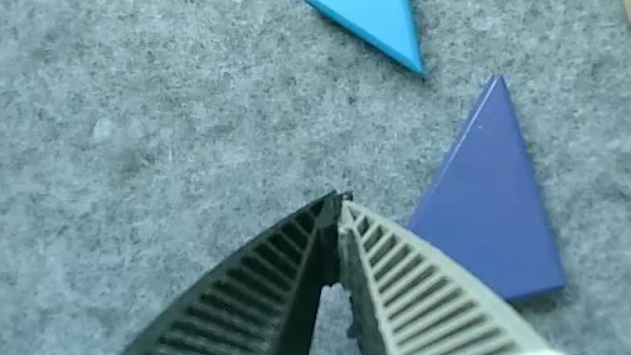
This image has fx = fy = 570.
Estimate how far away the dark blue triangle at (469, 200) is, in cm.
11.7
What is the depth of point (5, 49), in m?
0.157
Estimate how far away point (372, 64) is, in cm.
13.6
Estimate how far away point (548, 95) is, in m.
0.128
